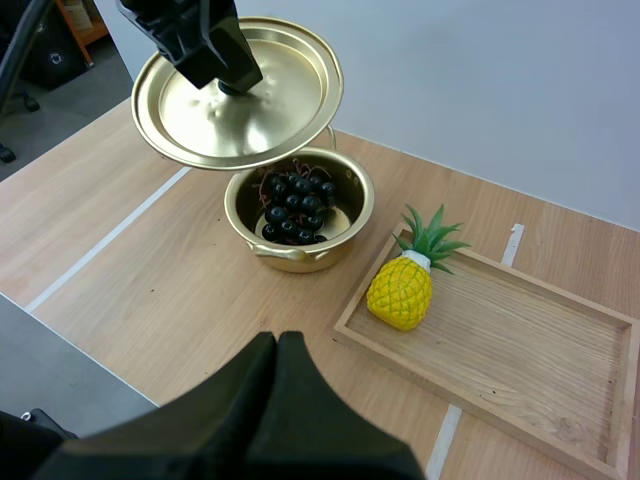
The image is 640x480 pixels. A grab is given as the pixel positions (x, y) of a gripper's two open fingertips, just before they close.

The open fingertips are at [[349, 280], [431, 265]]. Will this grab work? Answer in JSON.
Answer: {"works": false, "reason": "finger_hits_object"}

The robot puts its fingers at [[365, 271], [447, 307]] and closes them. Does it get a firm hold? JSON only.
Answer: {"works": true}

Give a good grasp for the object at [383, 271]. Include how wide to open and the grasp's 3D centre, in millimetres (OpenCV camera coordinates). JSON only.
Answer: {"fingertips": [[369, 258], [452, 290]], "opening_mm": 89, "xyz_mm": [89, 31, 402]}

